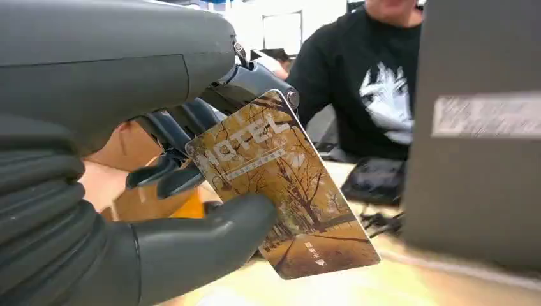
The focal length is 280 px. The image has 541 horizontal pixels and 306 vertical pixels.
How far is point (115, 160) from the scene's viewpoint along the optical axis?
351 mm

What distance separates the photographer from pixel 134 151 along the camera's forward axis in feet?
1.115

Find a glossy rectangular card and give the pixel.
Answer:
(281, 192)

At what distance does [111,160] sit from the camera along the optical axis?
1.161 feet
